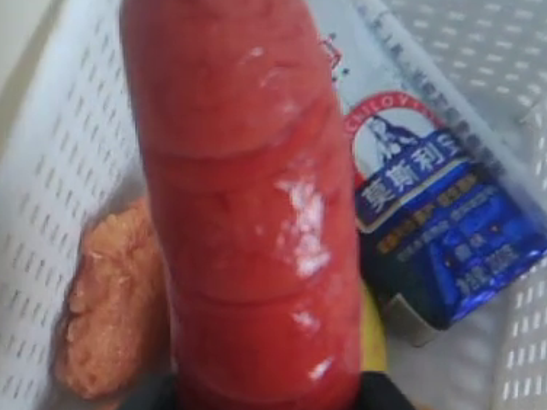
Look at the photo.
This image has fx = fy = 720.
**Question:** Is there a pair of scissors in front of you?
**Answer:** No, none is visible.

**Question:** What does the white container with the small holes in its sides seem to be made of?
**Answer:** It seems to be made of plastic.

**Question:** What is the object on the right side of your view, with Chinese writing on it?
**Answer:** It is a packaged product in a blue and white carton or packet.

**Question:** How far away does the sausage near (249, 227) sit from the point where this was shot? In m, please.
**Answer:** 0.084

